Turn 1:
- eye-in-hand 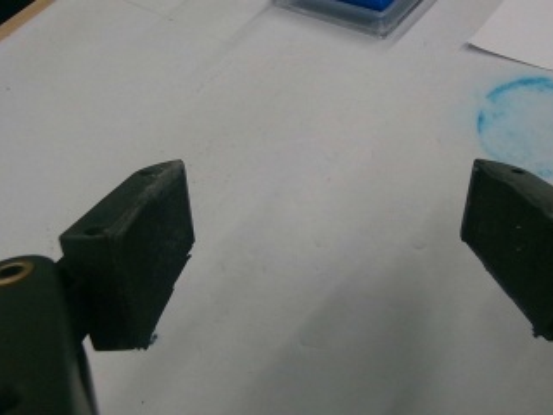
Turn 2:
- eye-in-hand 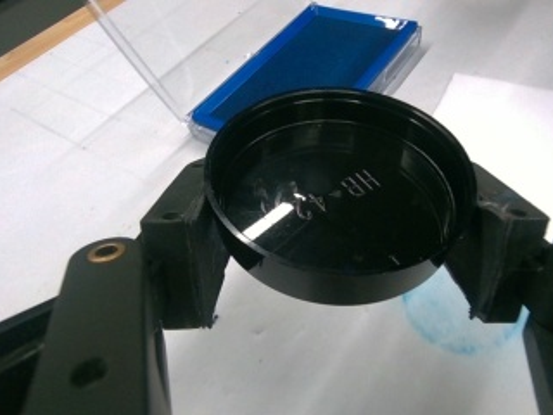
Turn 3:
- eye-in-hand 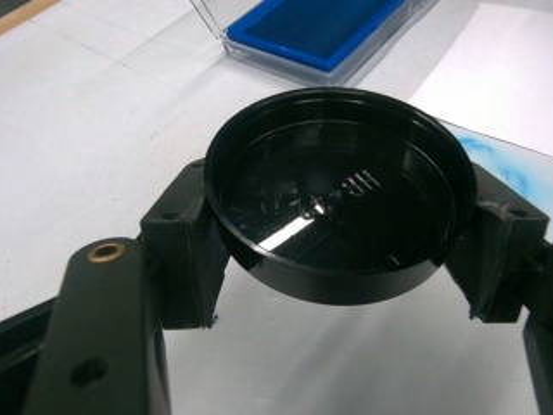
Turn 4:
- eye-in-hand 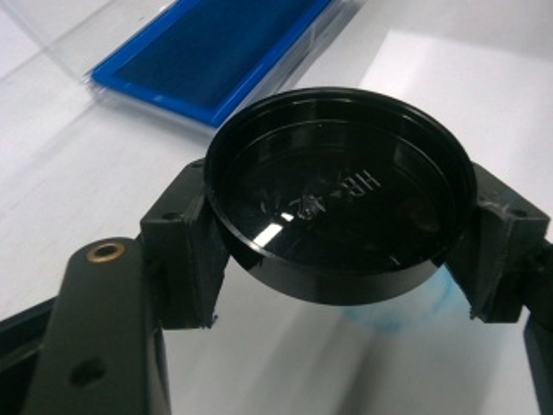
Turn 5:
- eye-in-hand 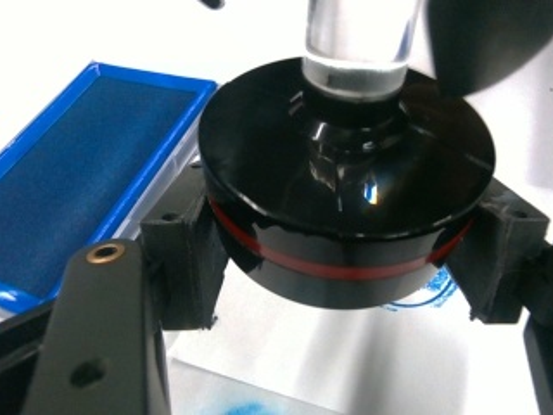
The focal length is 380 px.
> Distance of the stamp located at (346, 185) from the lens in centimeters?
~6.2 centimeters.
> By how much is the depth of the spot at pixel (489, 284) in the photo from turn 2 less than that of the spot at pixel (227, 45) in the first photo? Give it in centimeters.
15.6 centimeters.
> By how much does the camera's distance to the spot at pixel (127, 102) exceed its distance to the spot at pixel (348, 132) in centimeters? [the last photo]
~14.1 centimeters.
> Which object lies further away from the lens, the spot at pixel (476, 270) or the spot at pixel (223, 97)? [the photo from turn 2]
The spot at pixel (223, 97).
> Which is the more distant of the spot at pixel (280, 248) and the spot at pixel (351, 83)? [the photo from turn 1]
The spot at pixel (351, 83).
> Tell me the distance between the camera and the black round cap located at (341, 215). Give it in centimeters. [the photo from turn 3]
~8.9 centimeters.
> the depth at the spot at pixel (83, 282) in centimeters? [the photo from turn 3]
~6.5 centimeters.
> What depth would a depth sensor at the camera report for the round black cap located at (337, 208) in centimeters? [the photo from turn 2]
~9.3 centimeters.
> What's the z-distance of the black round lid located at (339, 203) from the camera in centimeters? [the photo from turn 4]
~7.6 centimeters.
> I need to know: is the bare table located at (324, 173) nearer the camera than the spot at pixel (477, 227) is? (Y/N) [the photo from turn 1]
N.
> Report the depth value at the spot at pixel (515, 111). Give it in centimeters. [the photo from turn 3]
~17.2 centimeters.
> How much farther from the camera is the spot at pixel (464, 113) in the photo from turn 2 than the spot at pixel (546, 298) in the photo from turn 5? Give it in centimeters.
13.3 centimeters.
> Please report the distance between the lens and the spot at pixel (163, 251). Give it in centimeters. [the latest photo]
~7.0 centimeters.
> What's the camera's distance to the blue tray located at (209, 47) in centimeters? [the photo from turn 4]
~20.0 centimeters.
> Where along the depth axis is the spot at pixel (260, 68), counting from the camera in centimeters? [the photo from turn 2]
~24.4 centimeters.
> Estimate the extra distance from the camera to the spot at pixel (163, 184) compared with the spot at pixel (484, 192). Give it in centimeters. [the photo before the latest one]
~10.6 centimeters.
